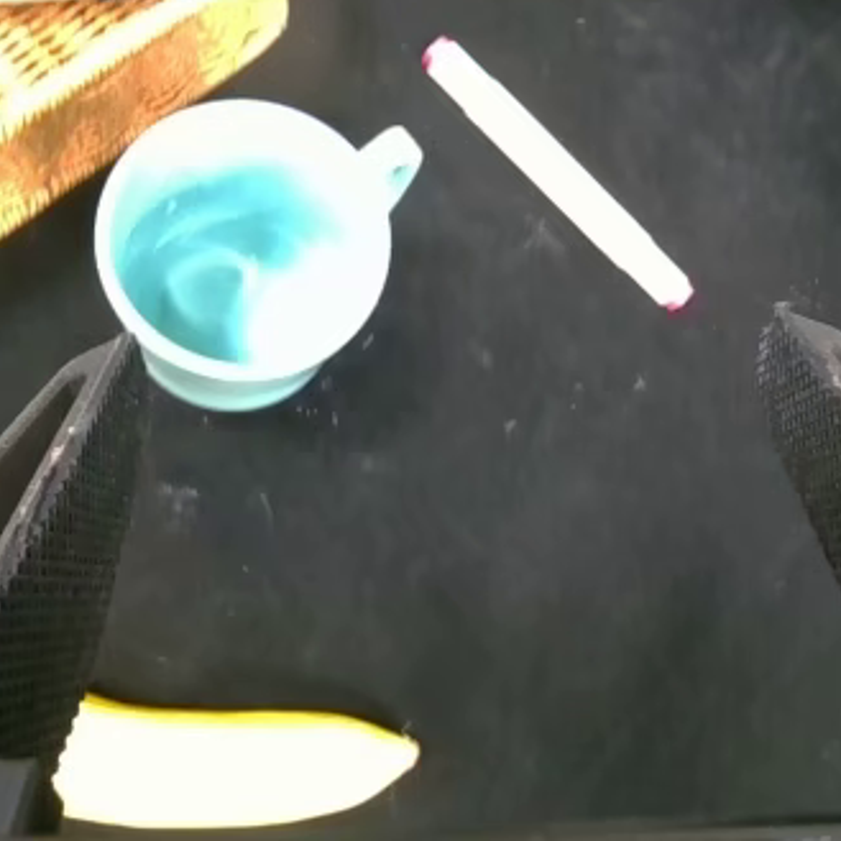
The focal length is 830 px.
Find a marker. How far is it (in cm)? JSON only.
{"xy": [555, 172], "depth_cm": 35.9}
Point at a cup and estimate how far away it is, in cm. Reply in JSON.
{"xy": [244, 254], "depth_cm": 31.0}
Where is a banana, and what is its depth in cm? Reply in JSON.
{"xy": [233, 765], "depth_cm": 25.8}
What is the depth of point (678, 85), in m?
0.39
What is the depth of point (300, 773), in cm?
26.3
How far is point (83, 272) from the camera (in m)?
0.30
